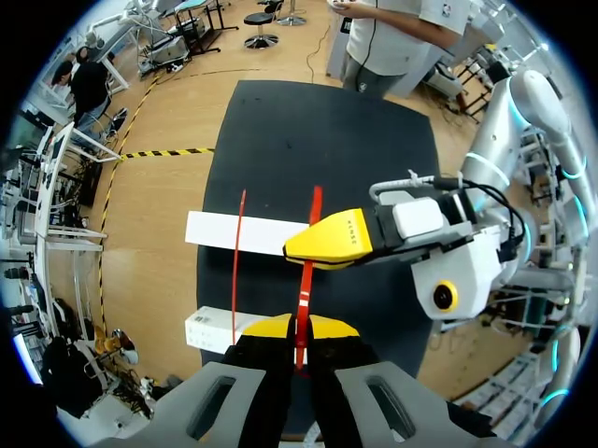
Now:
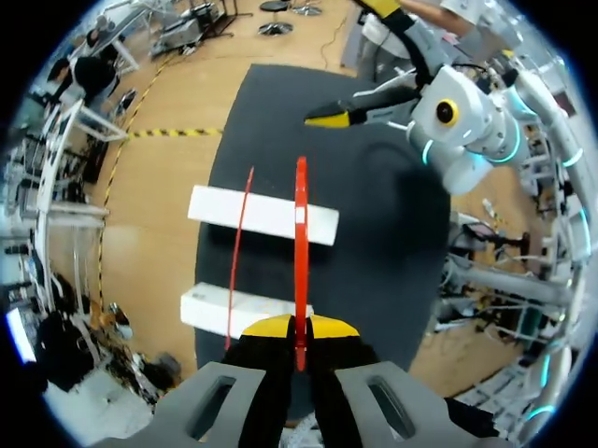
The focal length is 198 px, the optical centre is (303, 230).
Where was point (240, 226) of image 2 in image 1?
[237, 247]
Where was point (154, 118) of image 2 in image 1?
[146, 138]
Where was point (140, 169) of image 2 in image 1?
[135, 191]
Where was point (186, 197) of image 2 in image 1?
[182, 220]
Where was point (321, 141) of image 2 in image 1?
[312, 156]
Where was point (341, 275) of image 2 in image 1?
[342, 289]
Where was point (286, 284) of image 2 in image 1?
[288, 303]
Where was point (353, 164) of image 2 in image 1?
[346, 177]
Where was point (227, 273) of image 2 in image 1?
[228, 294]
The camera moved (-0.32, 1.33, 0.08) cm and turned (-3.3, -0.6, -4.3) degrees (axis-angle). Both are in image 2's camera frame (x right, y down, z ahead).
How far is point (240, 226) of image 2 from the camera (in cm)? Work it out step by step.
In image 1: (237, 247)
Lens distortion: small
Corrected for the turn = (237, 247) rotated by (3.3, 0.6, 4.3) degrees = (239, 231)
Disparity in y = 231 - 226 = 5 px, too small to triangulate
Depth by eye ≈ 33.5 cm
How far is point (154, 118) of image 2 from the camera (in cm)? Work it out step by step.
In image 1: (146, 138)
Lens distortion: too large to triangulate
Depth by eye ≈ 114.1 cm
